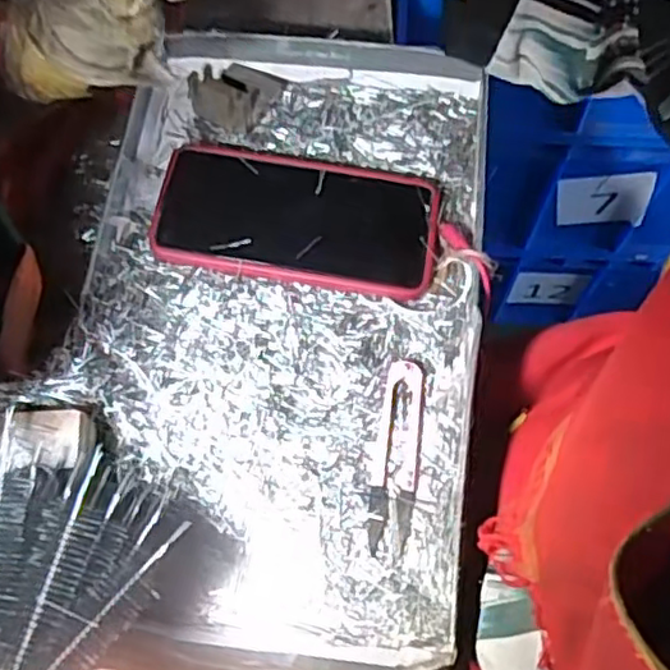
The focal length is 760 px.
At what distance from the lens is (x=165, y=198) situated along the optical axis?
0.44m

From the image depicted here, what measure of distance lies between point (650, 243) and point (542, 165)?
228 mm

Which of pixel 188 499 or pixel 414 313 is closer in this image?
pixel 188 499

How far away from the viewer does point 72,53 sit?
31.8 centimetres

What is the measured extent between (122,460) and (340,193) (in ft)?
0.64

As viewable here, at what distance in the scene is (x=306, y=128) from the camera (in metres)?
0.48

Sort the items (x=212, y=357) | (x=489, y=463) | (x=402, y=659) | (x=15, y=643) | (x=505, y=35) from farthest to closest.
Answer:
1. (x=489, y=463)
2. (x=212, y=357)
3. (x=402, y=659)
4. (x=505, y=35)
5. (x=15, y=643)

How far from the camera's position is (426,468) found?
15.87 inches

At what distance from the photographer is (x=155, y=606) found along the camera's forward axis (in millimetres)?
374

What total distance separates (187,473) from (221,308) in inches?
3.64

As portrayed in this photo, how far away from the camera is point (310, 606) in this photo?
1.233ft

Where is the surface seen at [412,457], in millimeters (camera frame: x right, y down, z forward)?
(41, 65, 402)

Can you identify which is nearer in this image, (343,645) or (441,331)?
(343,645)

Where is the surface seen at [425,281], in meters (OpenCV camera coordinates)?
(0.051, -0.030, 0.432)

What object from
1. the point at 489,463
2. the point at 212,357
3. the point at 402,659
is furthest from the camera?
the point at 489,463

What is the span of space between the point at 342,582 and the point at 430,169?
9.89 inches

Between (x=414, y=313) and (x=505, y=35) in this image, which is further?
(x=414, y=313)

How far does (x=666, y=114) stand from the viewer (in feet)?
1.10

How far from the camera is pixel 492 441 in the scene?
473 mm

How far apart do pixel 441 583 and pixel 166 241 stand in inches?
9.31

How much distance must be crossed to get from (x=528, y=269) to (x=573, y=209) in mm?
149

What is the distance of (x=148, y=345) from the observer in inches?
15.95

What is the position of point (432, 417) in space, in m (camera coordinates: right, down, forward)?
(0.053, 0.045, 0.412)
